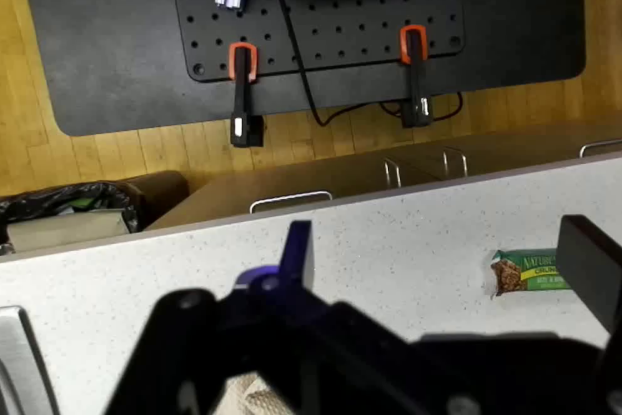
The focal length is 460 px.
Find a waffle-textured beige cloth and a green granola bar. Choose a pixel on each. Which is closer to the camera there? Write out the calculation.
Waffle-textured beige cloth: at (250, 398), depth ≈ 40.8 cm
Green granola bar: at (524, 269), depth ≈ 49.5 cm
Depths: 40.8 < 49.5
Answer: waffle-textured beige cloth
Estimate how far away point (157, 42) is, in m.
0.475
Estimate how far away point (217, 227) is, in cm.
45.4
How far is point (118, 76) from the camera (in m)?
0.476
